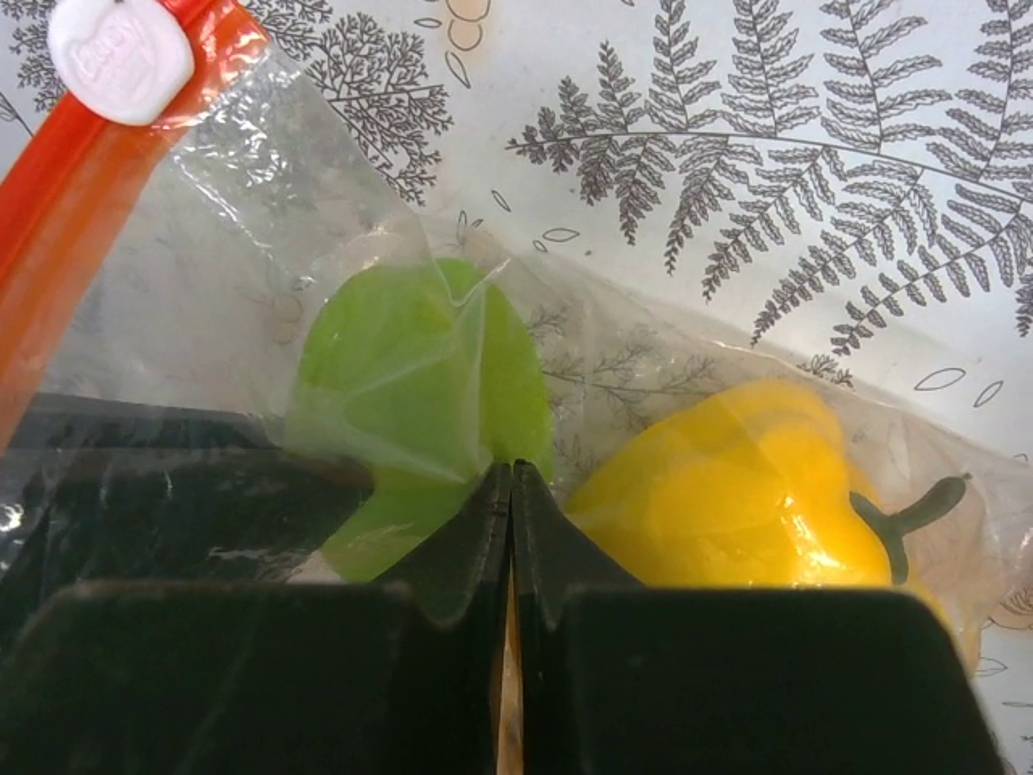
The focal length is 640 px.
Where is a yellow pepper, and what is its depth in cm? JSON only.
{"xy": [740, 491], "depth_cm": 13.9}
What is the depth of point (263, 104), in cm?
16.8
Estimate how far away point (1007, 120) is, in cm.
14.5
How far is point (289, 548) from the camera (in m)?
0.135
